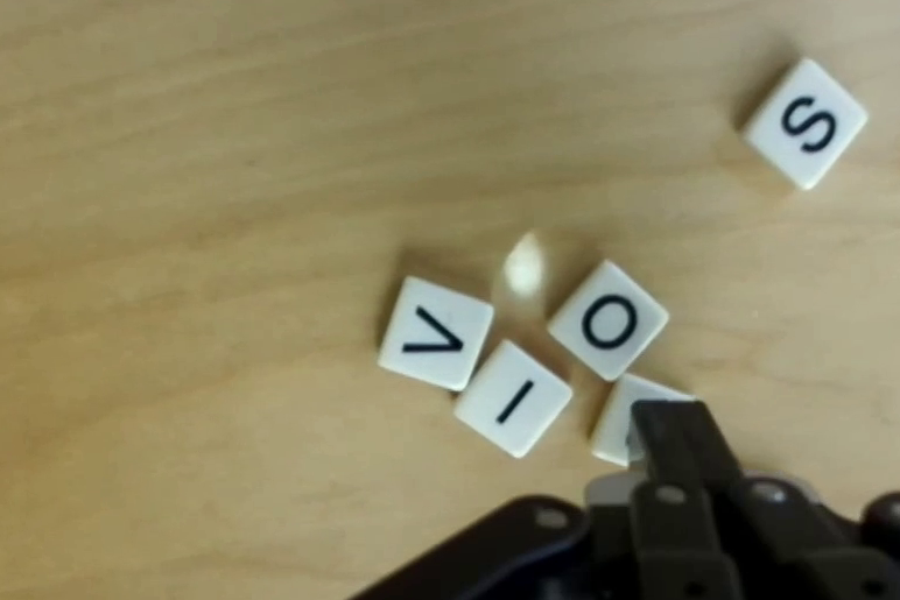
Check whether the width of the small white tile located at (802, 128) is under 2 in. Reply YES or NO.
YES

